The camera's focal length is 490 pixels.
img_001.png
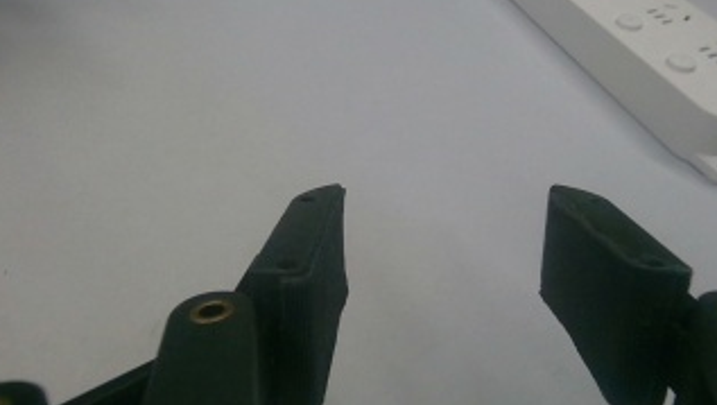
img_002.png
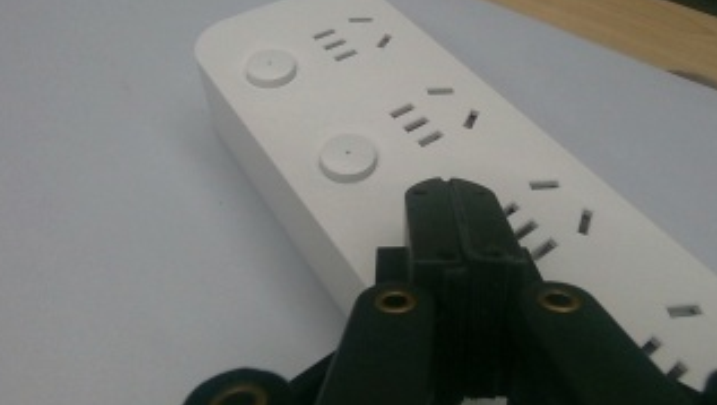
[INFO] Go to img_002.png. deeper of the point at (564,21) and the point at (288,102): point at (564,21)
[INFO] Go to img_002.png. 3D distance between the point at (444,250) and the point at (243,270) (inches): 3.3
